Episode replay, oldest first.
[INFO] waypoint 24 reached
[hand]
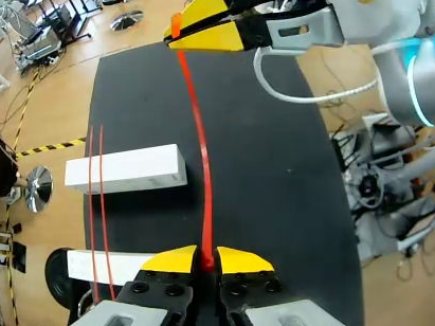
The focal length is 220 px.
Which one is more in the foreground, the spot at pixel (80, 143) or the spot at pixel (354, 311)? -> the spot at pixel (354, 311)
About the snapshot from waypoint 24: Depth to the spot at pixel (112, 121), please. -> about 60.8 centimeters
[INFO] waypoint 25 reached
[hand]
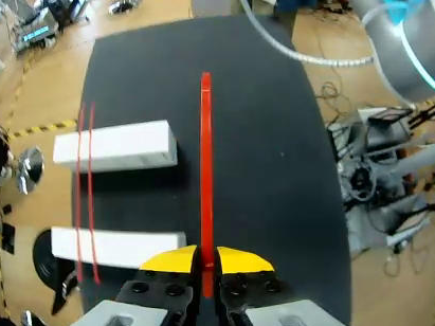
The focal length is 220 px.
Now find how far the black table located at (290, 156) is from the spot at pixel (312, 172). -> about 7.0 centimeters
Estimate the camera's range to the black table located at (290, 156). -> about 53.6 centimeters
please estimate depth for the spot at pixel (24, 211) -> about 121.2 centimeters
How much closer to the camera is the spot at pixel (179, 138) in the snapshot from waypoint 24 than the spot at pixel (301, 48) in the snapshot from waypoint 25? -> 103.1 centimeters
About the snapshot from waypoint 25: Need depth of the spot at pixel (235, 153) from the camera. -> about 53.6 centimeters
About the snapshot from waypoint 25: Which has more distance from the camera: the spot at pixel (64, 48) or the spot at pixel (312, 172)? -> the spot at pixel (64, 48)
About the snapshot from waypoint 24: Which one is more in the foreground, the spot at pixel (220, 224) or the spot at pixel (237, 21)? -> the spot at pixel (237, 21)
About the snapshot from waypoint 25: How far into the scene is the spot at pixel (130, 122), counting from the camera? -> about 55.7 centimeters
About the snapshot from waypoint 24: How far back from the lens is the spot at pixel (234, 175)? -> about 54.4 centimeters
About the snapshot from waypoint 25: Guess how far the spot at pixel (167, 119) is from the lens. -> about 55.9 centimeters
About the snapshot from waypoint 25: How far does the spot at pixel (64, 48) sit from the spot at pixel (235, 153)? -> about 224.8 centimeters
